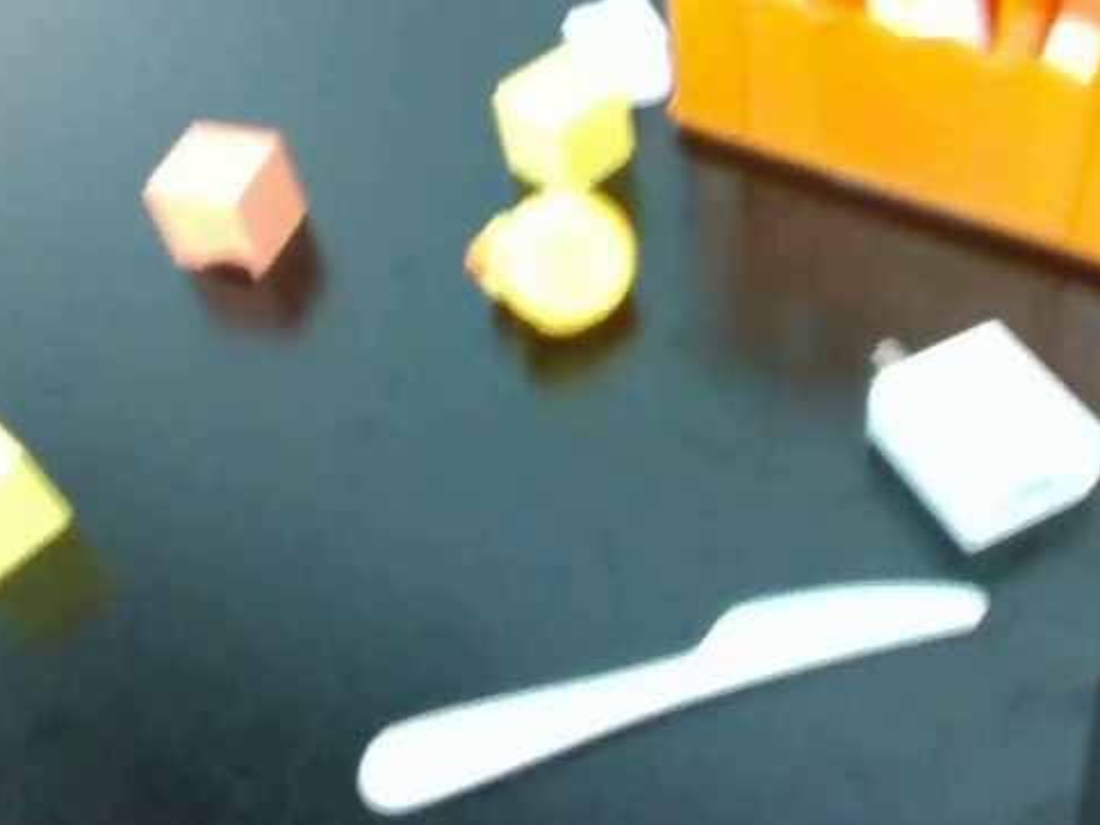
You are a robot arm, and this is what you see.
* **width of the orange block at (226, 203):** 5.8 cm.
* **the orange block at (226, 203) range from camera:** 48.9 cm.
